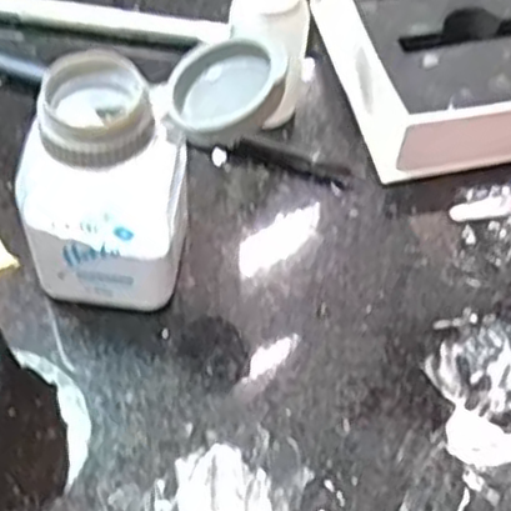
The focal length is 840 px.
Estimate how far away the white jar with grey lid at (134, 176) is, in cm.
22.9
